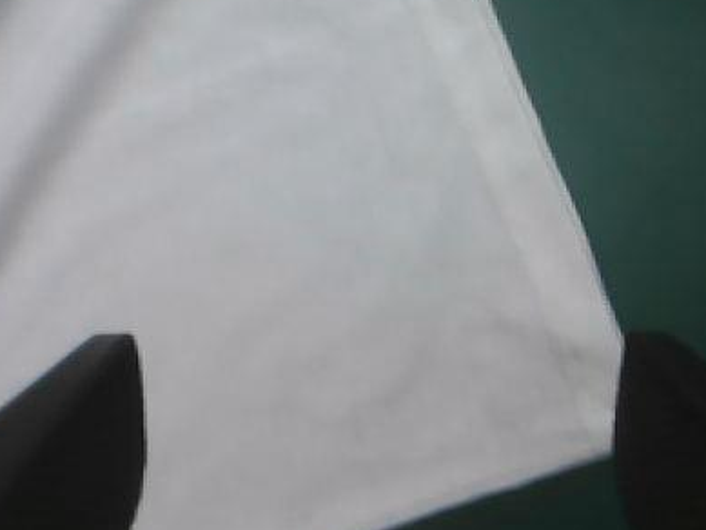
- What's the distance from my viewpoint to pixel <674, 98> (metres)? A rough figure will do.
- 0.28 metres
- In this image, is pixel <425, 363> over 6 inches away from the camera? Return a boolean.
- true
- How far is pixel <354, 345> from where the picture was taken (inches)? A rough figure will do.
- 12 inches
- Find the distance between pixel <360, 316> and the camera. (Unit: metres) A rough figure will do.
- 0.30 metres
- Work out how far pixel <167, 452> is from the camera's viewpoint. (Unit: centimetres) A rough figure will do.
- 31 centimetres
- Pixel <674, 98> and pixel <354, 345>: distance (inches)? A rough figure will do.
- 5 inches
